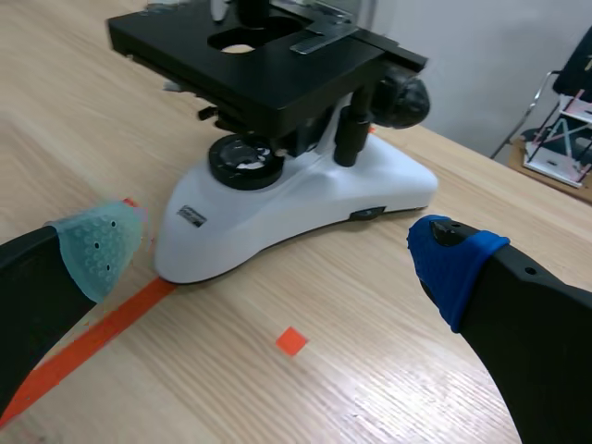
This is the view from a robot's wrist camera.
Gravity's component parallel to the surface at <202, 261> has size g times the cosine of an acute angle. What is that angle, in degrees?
18 deg
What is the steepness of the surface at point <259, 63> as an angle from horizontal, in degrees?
2 deg
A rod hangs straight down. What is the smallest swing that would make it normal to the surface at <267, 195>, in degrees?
37 deg
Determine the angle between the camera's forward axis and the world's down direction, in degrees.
43 deg
